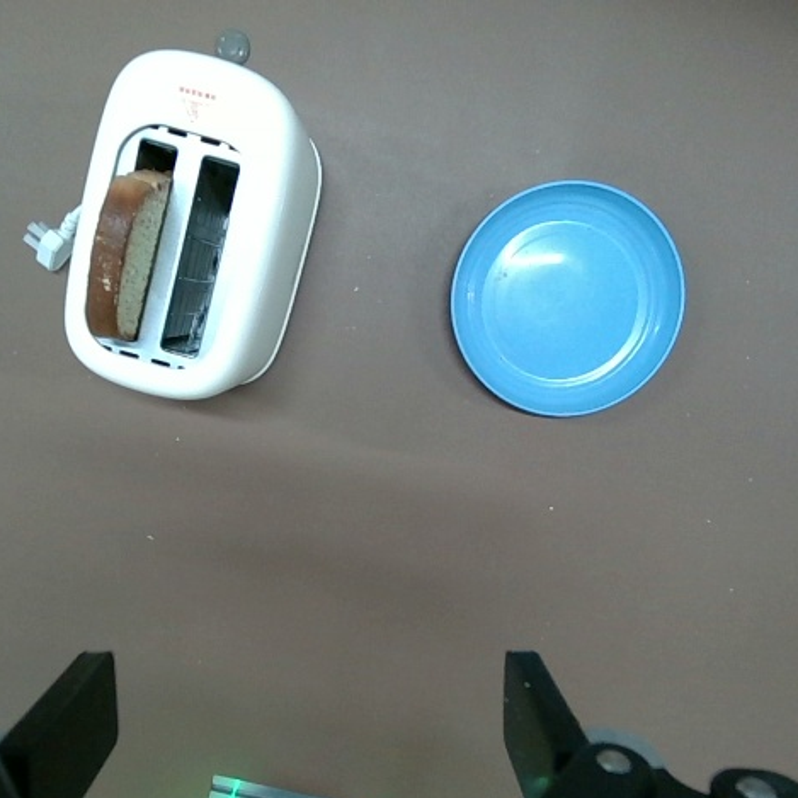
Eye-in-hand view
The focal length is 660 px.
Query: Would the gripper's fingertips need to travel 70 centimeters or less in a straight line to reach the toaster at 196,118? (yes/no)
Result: yes
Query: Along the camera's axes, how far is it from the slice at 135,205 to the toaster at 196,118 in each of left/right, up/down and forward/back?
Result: right: 2.8 centimeters, up: 6.5 centimeters, forward: 3.1 centimeters
